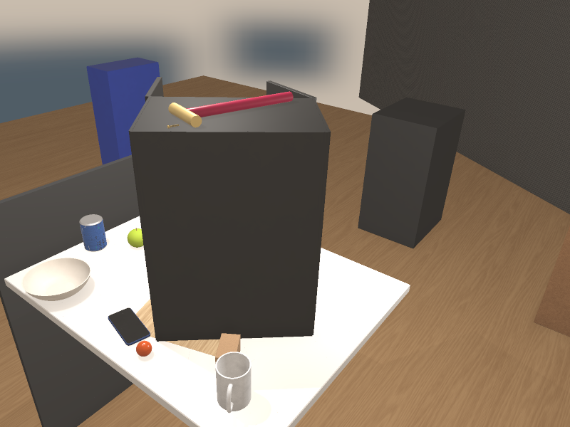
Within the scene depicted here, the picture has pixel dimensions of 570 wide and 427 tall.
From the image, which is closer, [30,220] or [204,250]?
[204,250]

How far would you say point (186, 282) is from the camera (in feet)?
3.950

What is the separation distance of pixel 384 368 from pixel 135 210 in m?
1.401

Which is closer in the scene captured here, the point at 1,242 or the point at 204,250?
the point at 204,250

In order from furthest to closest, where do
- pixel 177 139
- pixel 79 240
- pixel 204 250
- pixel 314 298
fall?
pixel 79 240
pixel 314 298
pixel 204 250
pixel 177 139

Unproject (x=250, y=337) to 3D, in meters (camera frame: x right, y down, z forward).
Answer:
(-0.094, 0.340, 1.312)

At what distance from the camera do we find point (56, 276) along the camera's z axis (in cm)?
150.2

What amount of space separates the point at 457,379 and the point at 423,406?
258 millimetres

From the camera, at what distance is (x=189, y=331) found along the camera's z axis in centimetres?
128.4

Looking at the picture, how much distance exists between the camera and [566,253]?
7.975 ft

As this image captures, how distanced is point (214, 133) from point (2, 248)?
0.923m

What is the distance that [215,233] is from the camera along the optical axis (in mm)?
1140

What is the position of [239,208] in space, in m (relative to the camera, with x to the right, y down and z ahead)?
(-0.107, -0.011, 1.113)

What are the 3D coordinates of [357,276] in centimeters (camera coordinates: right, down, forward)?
(23.8, 20.7, 157.7)

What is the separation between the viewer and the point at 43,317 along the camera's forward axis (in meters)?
1.704

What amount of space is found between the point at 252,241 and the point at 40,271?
75.6 centimetres

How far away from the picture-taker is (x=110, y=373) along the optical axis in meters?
2.073

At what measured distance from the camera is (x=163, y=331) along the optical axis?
1.275 m

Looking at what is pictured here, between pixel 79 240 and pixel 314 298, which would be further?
pixel 79 240

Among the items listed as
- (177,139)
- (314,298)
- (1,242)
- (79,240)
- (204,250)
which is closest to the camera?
(177,139)

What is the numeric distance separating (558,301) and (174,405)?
223.0 cm

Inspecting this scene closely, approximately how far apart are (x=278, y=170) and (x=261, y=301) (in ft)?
1.230

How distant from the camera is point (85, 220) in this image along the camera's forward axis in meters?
1.617
